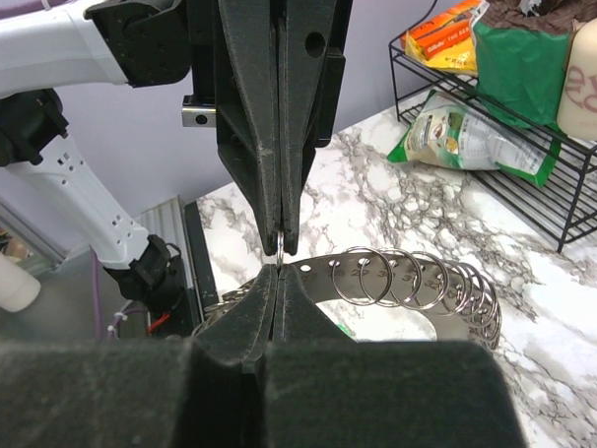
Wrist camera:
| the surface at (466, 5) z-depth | 27 inches. |
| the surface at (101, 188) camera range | 20 inches. |
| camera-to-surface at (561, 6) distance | 17 inches. |
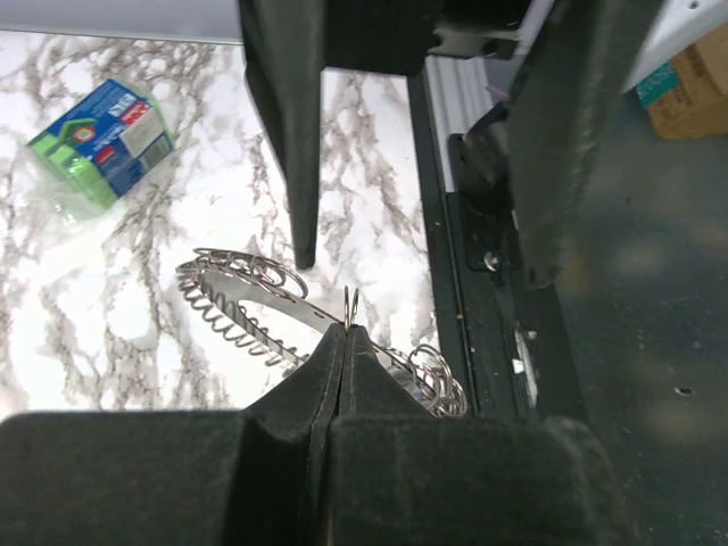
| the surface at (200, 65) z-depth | 24 inches. |
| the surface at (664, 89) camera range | 25 inches. |
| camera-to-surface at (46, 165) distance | 18 inches. |
